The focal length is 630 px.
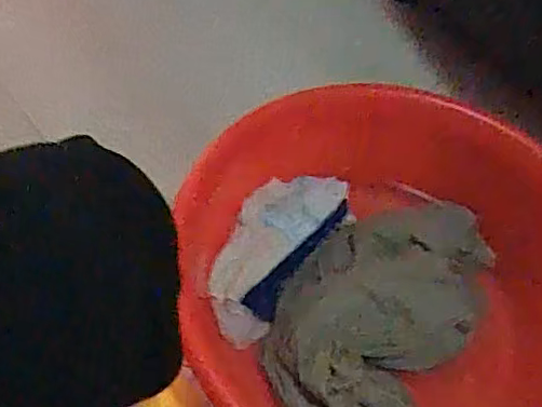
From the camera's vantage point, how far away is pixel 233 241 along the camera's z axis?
0.799 metres

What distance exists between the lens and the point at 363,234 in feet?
2.751

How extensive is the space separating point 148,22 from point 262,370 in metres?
0.874

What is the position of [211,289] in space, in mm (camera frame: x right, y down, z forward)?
(-75, 108, 780)

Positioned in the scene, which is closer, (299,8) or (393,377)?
(393,377)

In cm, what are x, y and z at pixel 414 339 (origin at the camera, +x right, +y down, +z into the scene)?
(16.1, 15.8, 75.5)

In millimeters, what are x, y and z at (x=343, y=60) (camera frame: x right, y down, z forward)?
(141, -288, 1365)

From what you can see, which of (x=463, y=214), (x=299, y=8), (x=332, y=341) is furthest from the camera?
(x=299, y=8)

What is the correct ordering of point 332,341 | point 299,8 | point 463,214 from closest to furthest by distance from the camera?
point 332,341 < point 463,214 < point 299,8

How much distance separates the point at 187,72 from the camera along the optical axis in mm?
1465

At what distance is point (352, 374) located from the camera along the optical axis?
0.731 m

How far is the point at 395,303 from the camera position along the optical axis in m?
0.768

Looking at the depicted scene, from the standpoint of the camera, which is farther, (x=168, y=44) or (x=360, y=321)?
(x=168, y=44)

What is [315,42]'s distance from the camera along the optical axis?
1348 mm

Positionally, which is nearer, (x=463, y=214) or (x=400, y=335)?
(x=400, y=335)

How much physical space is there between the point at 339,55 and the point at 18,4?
0.640m

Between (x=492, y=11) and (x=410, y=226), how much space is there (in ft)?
1.749

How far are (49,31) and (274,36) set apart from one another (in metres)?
0.478

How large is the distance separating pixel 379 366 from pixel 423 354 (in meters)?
0.052

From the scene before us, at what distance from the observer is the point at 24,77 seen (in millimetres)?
1144

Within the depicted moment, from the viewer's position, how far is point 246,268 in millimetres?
786

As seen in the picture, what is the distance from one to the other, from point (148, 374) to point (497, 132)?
54.7 cm

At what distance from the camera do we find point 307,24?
133.3 centimetres
